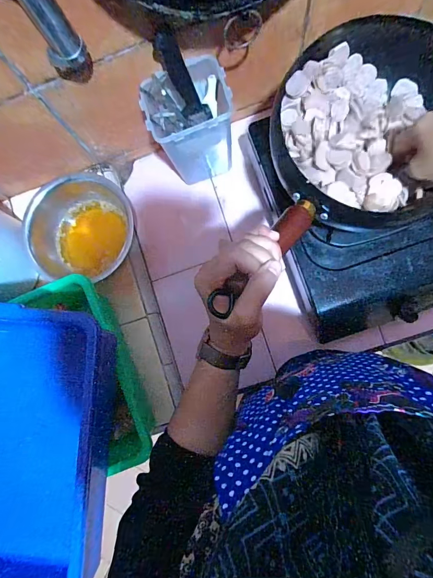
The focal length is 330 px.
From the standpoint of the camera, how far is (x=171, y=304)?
0.656m

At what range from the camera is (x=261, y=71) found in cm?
60.6

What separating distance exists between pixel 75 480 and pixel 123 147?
662mm

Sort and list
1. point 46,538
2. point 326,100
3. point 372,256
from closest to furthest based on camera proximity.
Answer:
point 326,100 < point 372,256 < point 46,538

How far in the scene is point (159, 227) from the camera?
0.685 meters

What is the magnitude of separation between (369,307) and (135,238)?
1.475ft

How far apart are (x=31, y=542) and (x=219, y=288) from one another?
59.1 centimetres

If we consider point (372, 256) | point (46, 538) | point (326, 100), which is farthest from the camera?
point (46, 538)

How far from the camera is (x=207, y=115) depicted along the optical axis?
1.820 feet

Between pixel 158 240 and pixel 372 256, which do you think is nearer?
pixel 372 256

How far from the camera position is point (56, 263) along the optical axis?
0.636 metres

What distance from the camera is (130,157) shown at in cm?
69.1

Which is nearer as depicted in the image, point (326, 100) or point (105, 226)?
point (326, 100)

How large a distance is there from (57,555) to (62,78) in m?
0.775

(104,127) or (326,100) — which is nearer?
(326,100)

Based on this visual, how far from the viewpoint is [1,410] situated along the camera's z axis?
1.770 feet

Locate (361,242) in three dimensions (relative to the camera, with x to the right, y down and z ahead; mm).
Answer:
(222, -70, 504)

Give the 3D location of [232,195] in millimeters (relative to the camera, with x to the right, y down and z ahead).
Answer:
(35, -192, 690)

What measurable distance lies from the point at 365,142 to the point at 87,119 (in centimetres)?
43.5

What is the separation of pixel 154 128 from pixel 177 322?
33.7 cm

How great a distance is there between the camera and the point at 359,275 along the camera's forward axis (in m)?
0.498

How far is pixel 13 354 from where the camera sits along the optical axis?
550 mm

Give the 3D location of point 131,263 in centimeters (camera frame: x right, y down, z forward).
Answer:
(-16.5, -4.8, 64.4)
